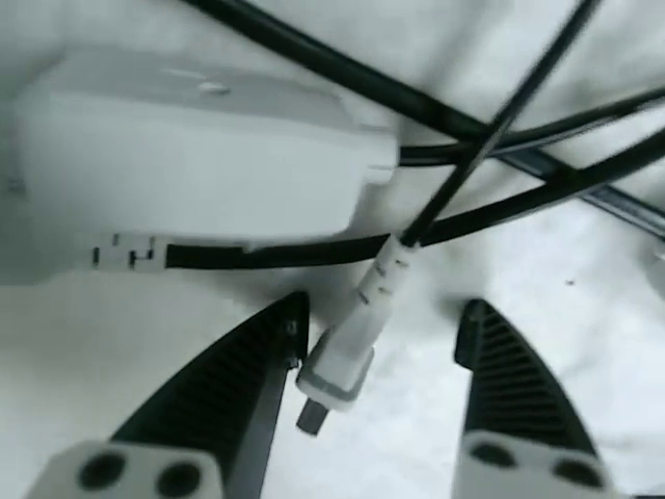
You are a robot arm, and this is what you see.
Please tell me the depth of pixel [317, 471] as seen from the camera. 6.3 inches
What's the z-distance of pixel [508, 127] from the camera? 3.7 inches
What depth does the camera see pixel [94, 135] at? 2.8 inches
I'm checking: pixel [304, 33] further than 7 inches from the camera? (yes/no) no
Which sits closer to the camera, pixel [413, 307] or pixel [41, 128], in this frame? pixel [41, 128]
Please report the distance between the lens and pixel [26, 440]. 6.0 inches
